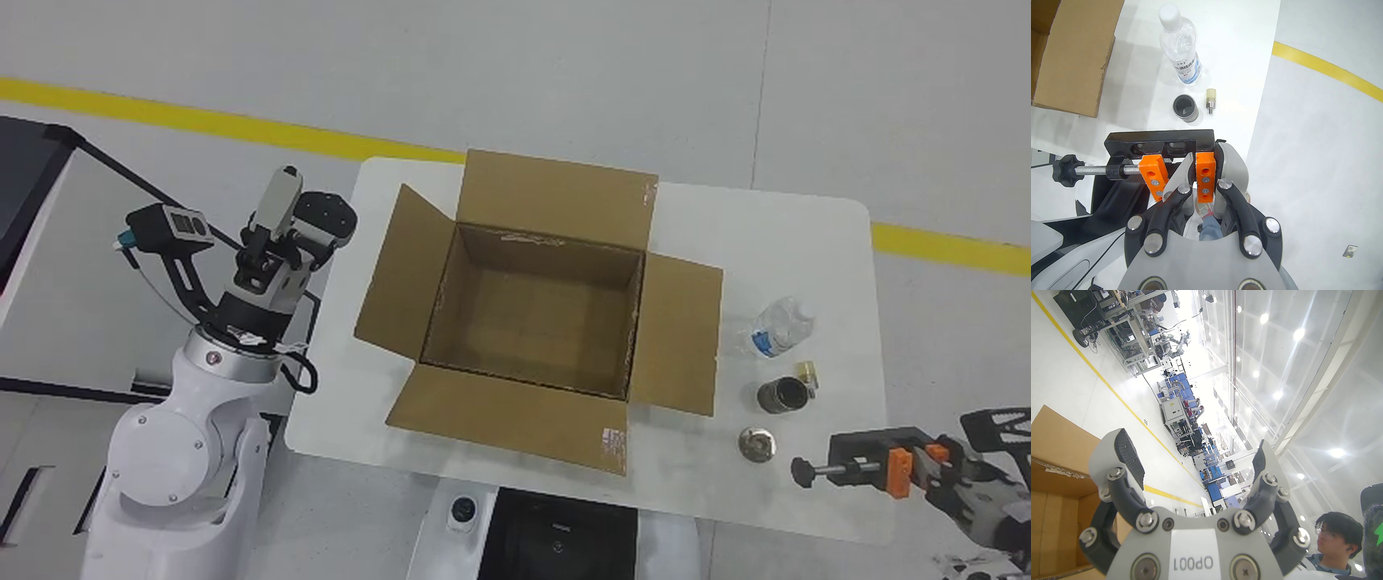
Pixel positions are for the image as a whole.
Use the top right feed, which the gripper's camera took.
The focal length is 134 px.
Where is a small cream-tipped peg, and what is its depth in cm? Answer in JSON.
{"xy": [1210, 99], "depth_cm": 33.7}
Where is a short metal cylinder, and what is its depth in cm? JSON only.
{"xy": [1185, 107], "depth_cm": 32.7}
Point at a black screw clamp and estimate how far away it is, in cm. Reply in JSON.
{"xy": [1161, 140], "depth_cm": 11.9}
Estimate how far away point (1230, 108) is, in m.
0.36
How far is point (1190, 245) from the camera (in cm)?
6.0
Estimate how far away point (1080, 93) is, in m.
0.23
